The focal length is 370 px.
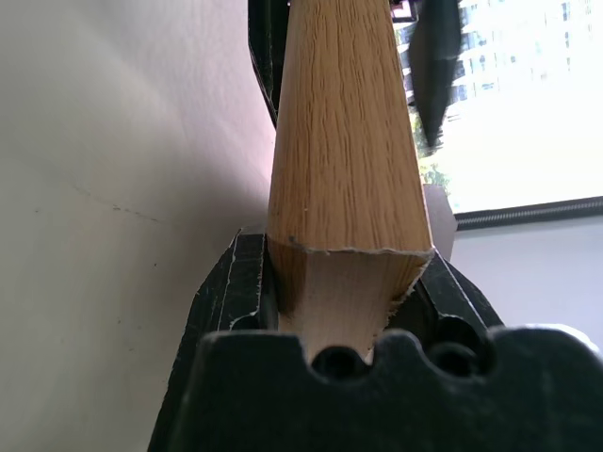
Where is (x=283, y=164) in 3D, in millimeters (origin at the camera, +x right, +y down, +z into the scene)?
(-3, -12, 73)

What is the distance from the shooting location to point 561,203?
724 millimetres

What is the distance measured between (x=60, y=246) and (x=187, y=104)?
92mm

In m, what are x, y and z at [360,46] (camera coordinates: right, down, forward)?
(0.014, -0.040, 0.083)

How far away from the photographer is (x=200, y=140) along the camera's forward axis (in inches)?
6.92

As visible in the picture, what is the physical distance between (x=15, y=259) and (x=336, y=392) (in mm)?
89

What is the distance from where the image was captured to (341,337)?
87 mm

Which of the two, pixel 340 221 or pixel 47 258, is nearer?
pixel 340 221

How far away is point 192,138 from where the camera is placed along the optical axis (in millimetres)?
170

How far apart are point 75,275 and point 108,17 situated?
0.314 feet

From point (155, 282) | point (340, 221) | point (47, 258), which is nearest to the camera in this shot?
point (340, 221)

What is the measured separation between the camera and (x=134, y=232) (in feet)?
0.425

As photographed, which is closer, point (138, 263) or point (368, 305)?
point (368, 305)

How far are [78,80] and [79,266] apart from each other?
6.0 cm

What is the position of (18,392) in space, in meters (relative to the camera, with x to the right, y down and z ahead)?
(-0.068, 0.041, 0.089)

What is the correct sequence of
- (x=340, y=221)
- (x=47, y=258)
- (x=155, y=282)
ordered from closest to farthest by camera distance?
(x=340, y=221) < (x=47, y=258) < (x=155, y=282)

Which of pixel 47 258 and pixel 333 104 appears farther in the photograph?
pixel 47 258

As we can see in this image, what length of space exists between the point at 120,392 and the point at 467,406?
4.11 inches

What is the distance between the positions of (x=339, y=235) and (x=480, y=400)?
0.101 feet

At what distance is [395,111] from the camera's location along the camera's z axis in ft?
0.245

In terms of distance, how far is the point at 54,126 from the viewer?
10.9cm

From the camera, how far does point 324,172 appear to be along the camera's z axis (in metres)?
0.068

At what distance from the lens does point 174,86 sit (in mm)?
165
